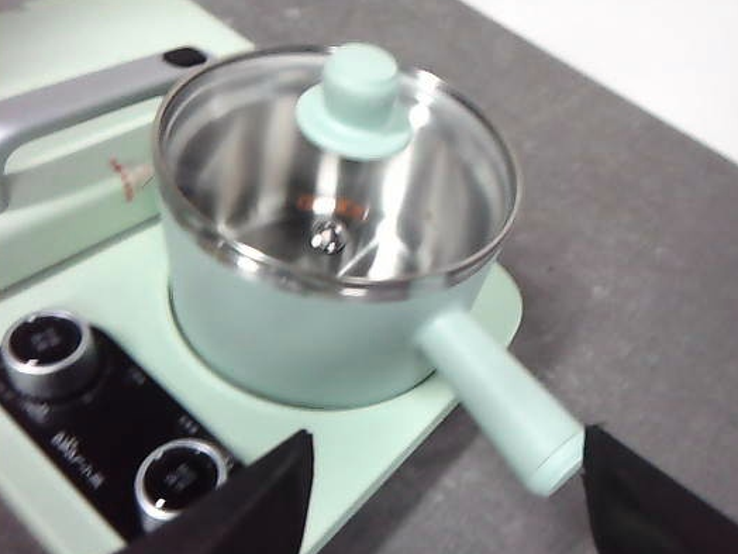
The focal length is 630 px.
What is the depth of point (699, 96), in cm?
64.7
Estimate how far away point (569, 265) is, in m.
0.491
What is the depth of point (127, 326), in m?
0.298
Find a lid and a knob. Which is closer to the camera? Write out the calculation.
Lid: at (282, 196), depth ≈ 31.2 cm
Knob: at (49, 355), depth ≈ 25.8 cm
Comparison: 25.8 < 31.2
Closer: knob
